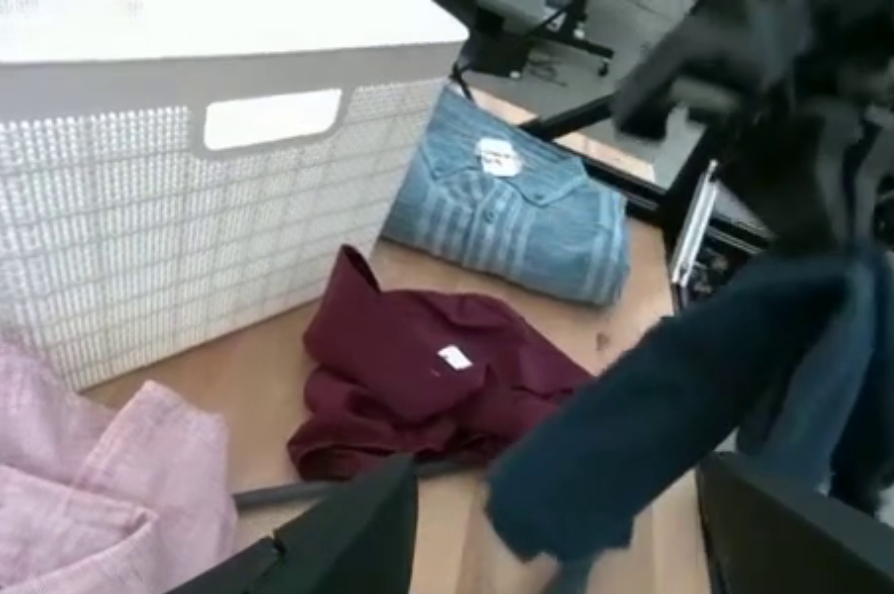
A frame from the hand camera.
**Question:** What planar nudge makes the fingers point straight at the pink cloth at [46, 501]?
[A] left: 7.8 inches, then up: 3.5 inches
[B] right: 7.8 inches, then down: 3.5 inches
[C] left: 7.8 inches, then down: 3.5 inches
[D] right: 7.8 inches, then up: 3.5 inches
**Answer:** [C] left: 7.8 inches, then down: 3.5 inches

**Question:** Determine the axial distance between the fingertips and the pink cloth at [46, 501].
[A] 5.2 inches
[B] 2.7 inches
**Answer:** [A] 5.2 inches

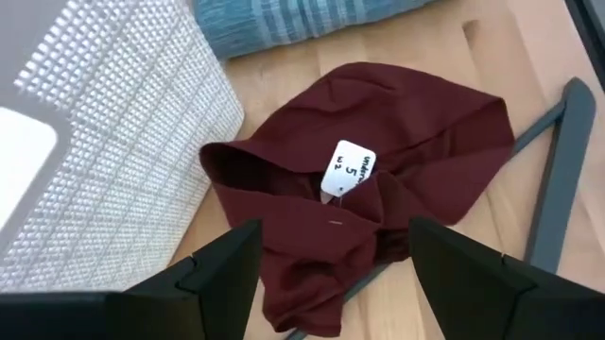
**Question:** What planar nudge makes the fingers point straight at the blue-grey cloth at [247, 26]?
[A] right: 2.6 inches, then down: 3.5 inches
[B] right: 2.6 inches, then up: 3.5 inches
[C] left: 2.6 inches, then down: 3.5 inches
[D] left: 2.6 inches, then up: 3.5 inches
**Answer:** [D] left: 2.6 inches, then up: 3.5 inches

**Question:** Determine the axial distance between the fingertips and the white tag at [354, 159].
[A] 6.1 inches
[B] 11.5 inches
[C] 3.3 inches
**Answer:** [A] 6.1 inches

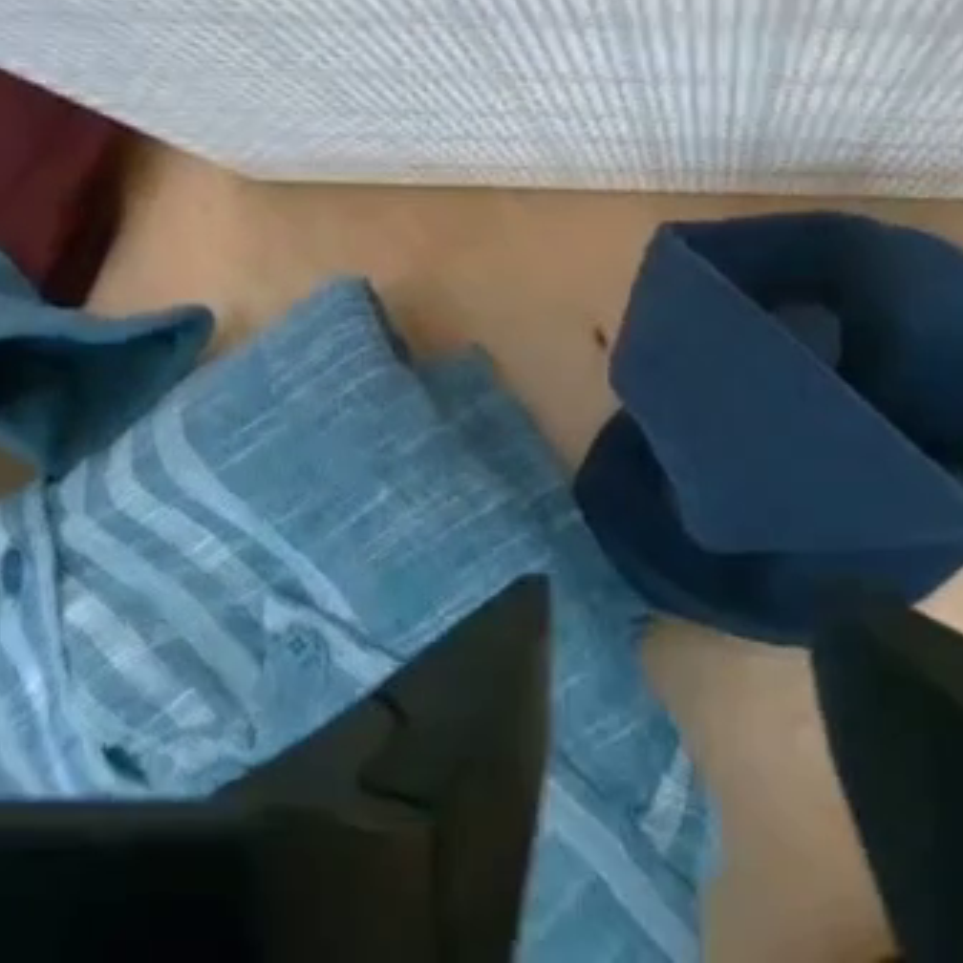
**Question:** Determine the axial distance between the fingertips and the blue-grey cloth at [179, 600].
[A] 1.2 inches
[B] 0.6 inches
[C] 2.3 inches
[D] 4.3 inches
**Answer:** [D] 4.3 inches

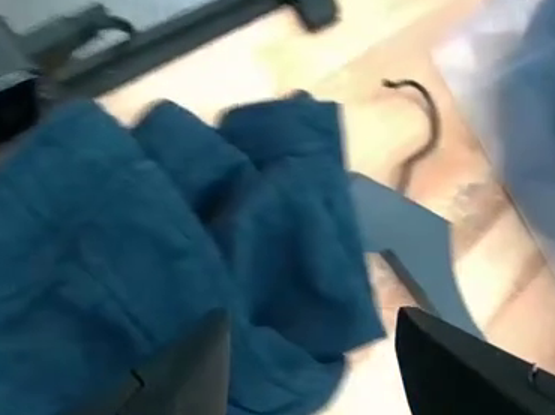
**Question:** Determine the axial distance between the fingertips and the blue-grey cloth at [57, 258].
[A] 1.6 inches
[B] 3.5 inches
**Answer:** [A] 1.6 inches

